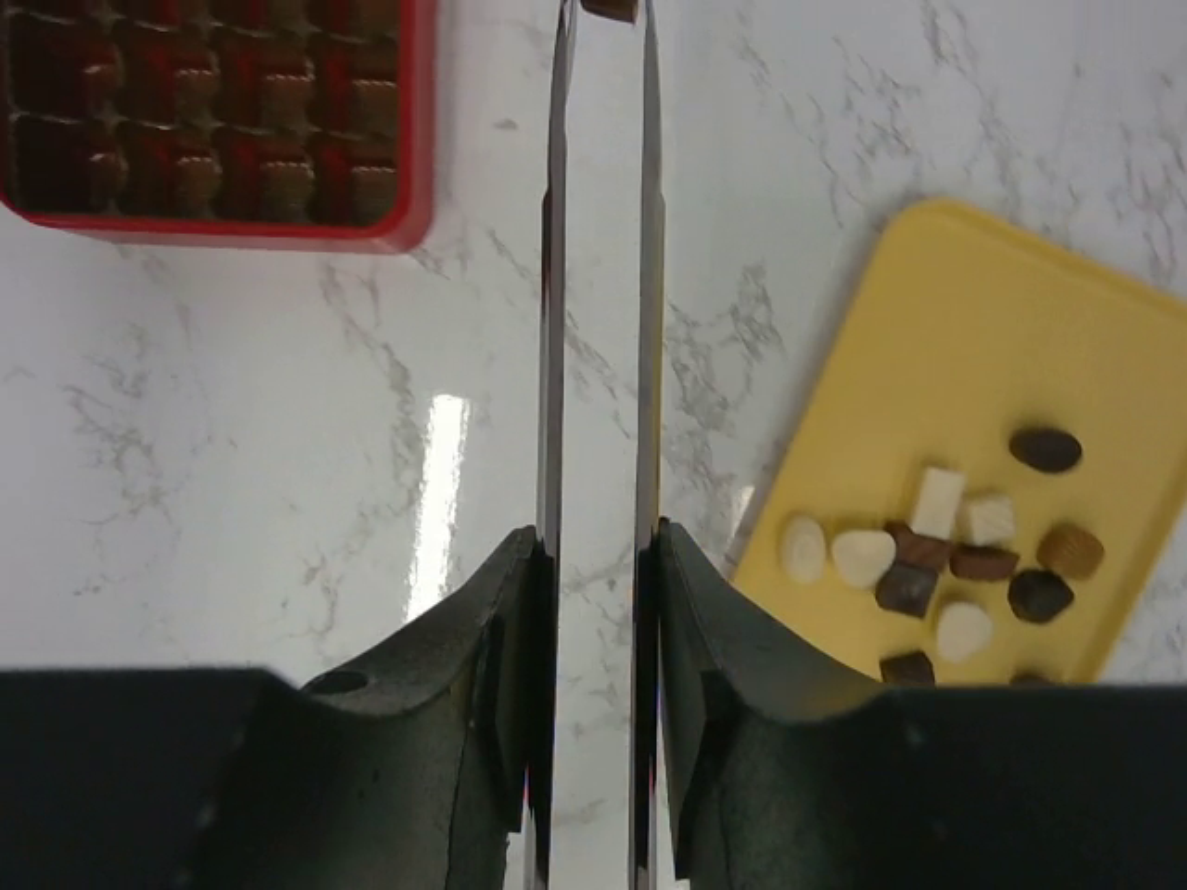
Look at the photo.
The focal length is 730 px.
Estimate the chocolate located at (1041,594)'s real width, not how big it looks in the image. Give it in centimeters.
3.2 centimeters.
Is the chocolate located at (1041,594) or the red box the nearer one?
The red box.
How far is the red box located at (138,149) from the yellow tray located at (983,332) (centimeters)?
43.5 centimeters.
Depth estimate for the yellow tray, please. Give it in centimeters.
39.5 centimeters.
